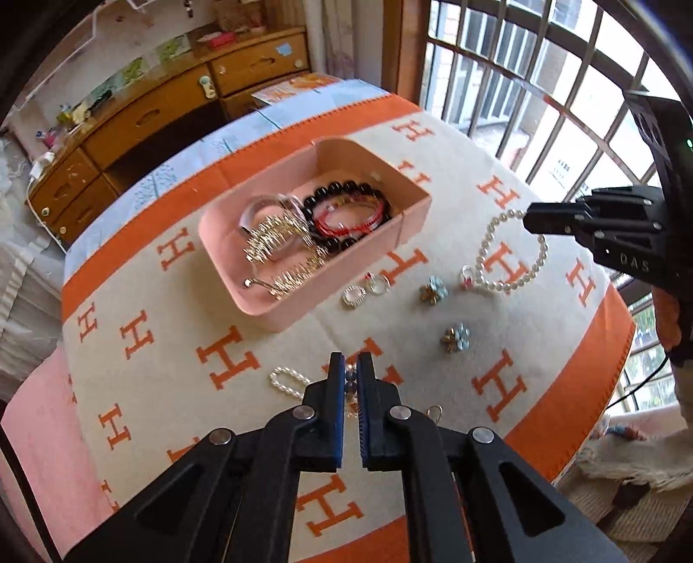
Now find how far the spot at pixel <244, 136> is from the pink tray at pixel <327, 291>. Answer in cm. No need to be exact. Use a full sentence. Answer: The pink tray at pixel <327, 291> and the spot at pixel <244, 136> sit about 31 centimeters from each other.
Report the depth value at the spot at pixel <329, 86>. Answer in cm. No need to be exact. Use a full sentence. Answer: The spot at pixel <329, 86> has a depth from the camera of 40 centimeters.
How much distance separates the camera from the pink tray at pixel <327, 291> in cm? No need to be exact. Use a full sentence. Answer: The picture puts the pink tray at pixel <327, 291> at a depth of 21 centimeters.
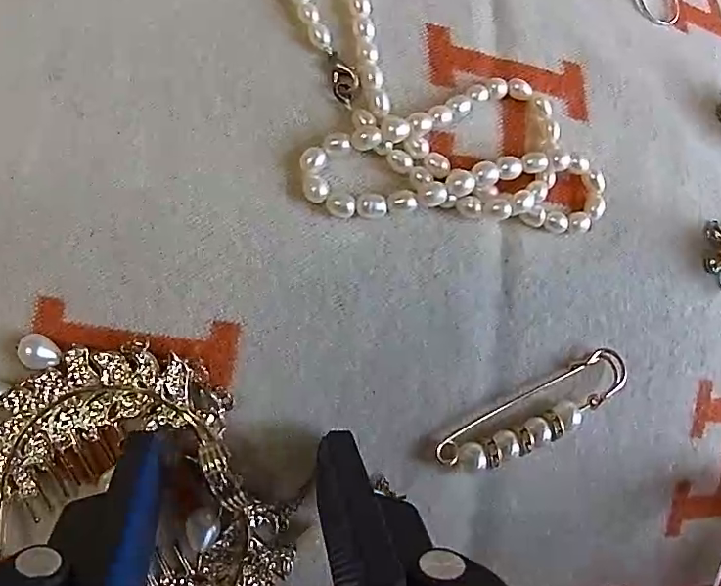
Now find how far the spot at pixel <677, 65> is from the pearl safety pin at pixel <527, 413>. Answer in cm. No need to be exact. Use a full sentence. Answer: The pearl safety pin at pixel <527, 413> and the spot at pixel <677, 65> sit about 12 centimeters from each other.
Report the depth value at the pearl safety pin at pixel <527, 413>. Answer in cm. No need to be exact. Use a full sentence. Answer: The pearl safety pin at pixel <527, 413> has a depth from the camera of 14 centimeters.
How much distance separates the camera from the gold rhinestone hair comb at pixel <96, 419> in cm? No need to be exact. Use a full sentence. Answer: The picture puts the gold rhinestone hair comb at pixel <96, 419> at a depth of 12 centimeters.
